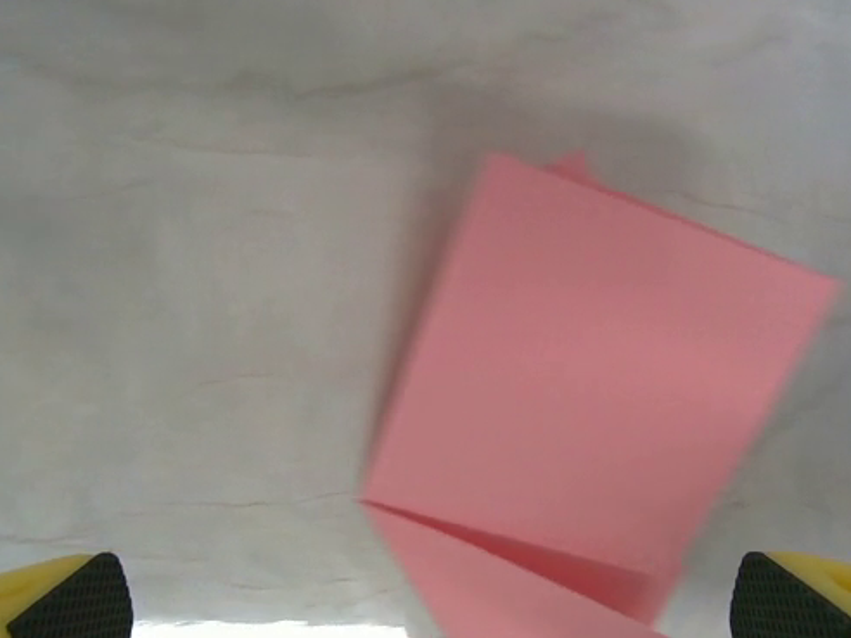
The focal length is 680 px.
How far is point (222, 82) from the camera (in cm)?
16.1
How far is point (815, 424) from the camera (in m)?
0.28
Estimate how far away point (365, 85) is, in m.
0.18
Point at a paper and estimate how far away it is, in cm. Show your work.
Location: (607, 348)
Endpoints: (399, 377), (700, 523)
Apparent size = √((700 − 399)² + (523 − 377)²) = 335 px
Actual size ≈ 9.8 cm
Distance = focal length × actual size / apparent size = 680 × 9.8 / 335 = 19.9 cm
